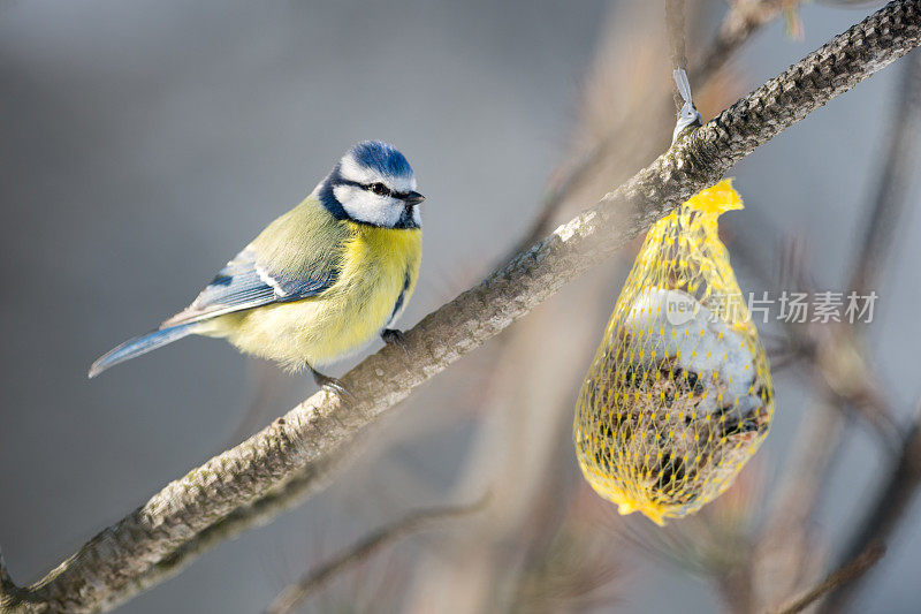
> What does the bird measure across? I need it in mm. No need to be exact.
48 millimetres
> Measure the bird located at <314, 272> to the yellow mesh net bag located at <675, 373>, straight line. I need it in mm. No need to be exact.
120 millimetres
> For a two-finger grasp, how wide is the yellow mesh net bag? I need it in mm. No need to be exact.
49 millimetres
> wondering how long the bird is
I need it in mm. No need to be exact.
119 millimetres
> The length of the yellow mesh net bag is what? I need it in mm. No need to be exact.
91 millimetres
